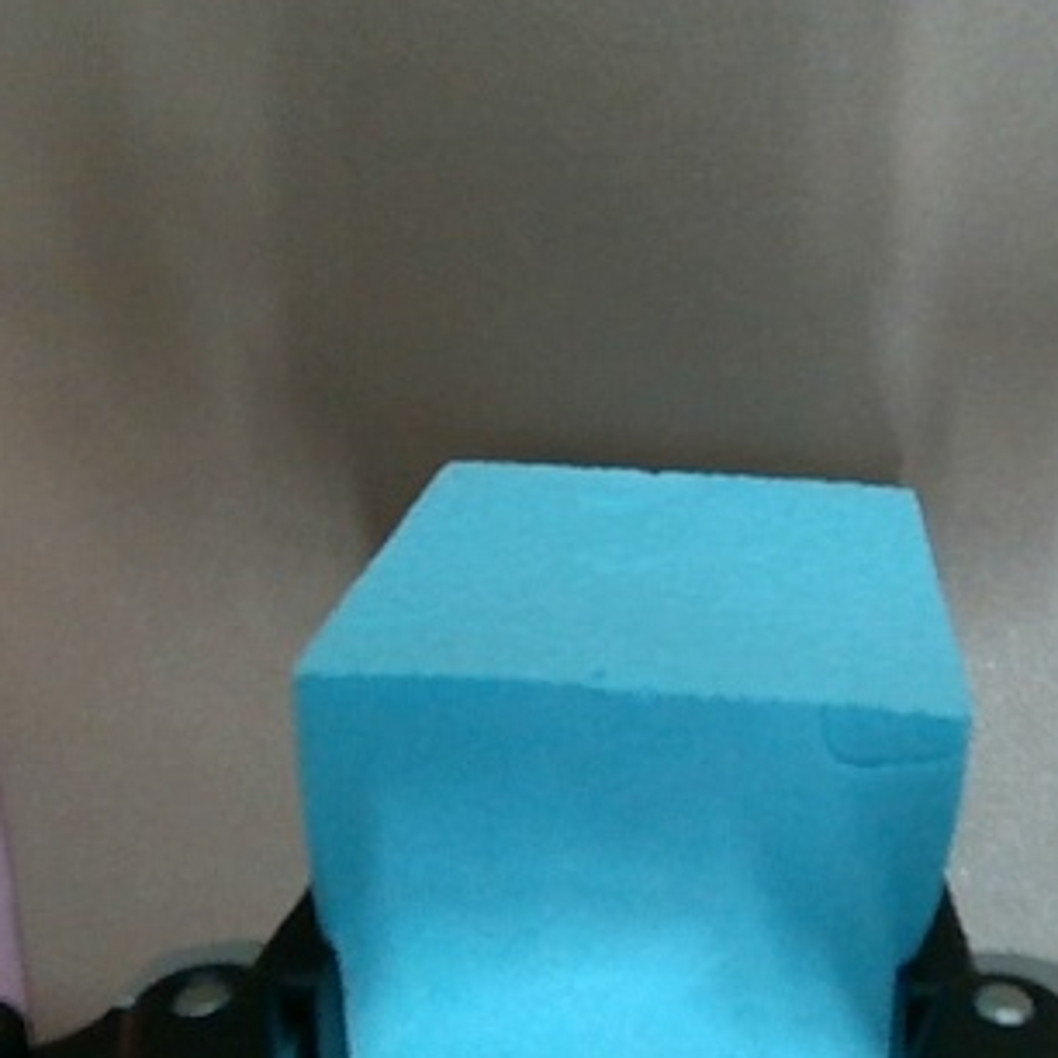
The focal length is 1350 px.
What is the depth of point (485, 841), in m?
0.12
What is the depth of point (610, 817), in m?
0.12
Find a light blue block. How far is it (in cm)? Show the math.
Position in the image: (634, 724)
Edges: (312, 848), (945, 848)
Span in the image = 945 - 312 = 633 px
Physical span ≈ 5.6 cm
Depth = focal length * physical span / span in the image = 1350 * 5.6 / 633 = 11.9 cm
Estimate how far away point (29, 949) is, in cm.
20.5
